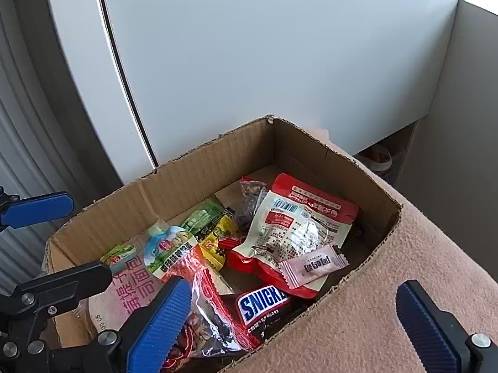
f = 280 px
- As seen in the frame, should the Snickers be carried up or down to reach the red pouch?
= up
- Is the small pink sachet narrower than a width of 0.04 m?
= yes
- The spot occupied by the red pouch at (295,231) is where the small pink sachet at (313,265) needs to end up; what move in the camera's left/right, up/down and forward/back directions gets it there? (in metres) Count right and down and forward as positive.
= -0.013, -0.024, 0.015
